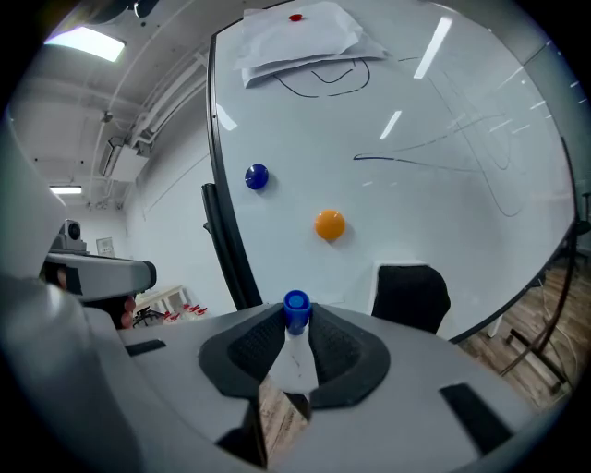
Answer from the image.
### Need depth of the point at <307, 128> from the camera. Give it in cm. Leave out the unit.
13.3

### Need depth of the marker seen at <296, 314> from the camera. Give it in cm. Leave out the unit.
9.6

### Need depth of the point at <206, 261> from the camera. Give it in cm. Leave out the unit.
143.2

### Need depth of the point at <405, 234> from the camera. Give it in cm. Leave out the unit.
12.1

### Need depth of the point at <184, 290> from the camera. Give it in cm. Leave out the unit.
165.1

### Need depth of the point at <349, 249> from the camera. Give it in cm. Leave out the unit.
13.8

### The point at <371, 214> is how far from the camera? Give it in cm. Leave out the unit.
12.8

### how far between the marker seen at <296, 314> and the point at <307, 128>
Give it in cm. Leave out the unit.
18.3

